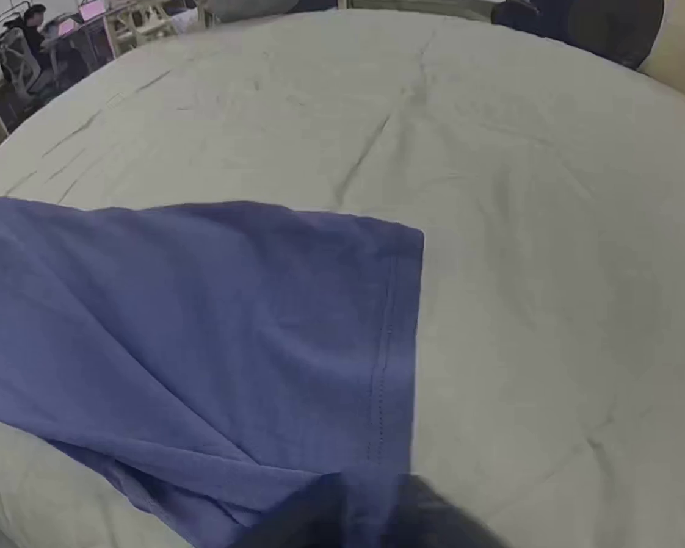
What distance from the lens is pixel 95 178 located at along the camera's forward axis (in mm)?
301

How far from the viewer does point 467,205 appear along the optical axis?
21.7 cm

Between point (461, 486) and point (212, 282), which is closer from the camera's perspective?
point (461, 486)

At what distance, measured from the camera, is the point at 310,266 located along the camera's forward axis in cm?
18.1

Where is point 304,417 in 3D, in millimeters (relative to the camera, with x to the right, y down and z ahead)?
(-16, 59, 135)

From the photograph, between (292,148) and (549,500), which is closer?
(549,500)

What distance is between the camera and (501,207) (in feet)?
0.70

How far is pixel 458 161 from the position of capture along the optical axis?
9.87 inches

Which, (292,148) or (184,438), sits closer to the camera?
(184,438)

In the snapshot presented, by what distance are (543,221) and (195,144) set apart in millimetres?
304

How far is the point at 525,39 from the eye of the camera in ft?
2.02

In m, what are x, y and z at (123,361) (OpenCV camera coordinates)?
(-0.116, 0.041, 0.155)

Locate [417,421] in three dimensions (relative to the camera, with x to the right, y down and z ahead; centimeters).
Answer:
(3.1, 6.0, 13.1)

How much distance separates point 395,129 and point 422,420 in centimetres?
24.4

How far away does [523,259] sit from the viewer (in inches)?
7.26

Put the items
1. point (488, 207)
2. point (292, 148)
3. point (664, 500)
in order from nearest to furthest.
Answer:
point (664, 500) → point (488, 207) → point (292, 148)

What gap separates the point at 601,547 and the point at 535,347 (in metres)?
0.10

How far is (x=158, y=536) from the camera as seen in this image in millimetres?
110

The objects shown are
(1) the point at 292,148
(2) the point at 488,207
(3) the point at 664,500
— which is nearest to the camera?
(3) the point at 664,500

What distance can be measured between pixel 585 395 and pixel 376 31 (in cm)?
69.3

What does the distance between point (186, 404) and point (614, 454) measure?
19.8 centimetres

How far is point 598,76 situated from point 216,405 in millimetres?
783

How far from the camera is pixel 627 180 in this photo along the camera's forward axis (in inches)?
9.57
